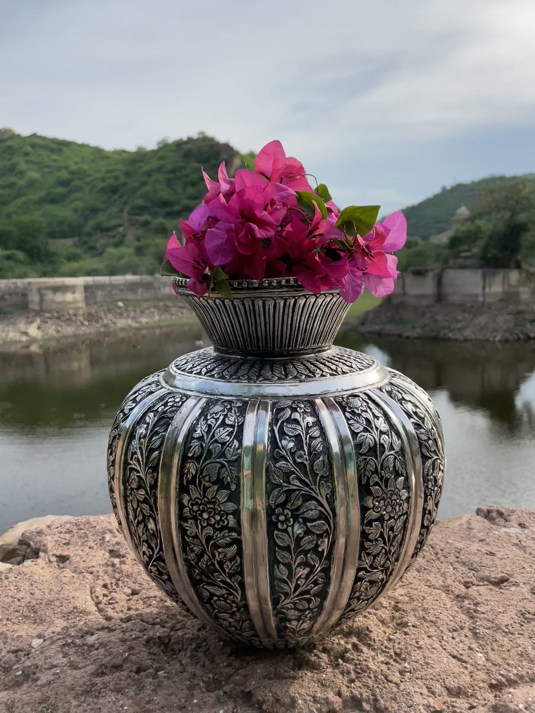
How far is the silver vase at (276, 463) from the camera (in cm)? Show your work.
Opposite edges: (280, 280), (280, 648)
True span ≈ 30.3 cm
Apparent span = 648 - 280 = 368 px
Focal length ≈ 600 px
Depth = focal length × true span / apparent span = 600 × 30.3 / 368 = 49.4 cm
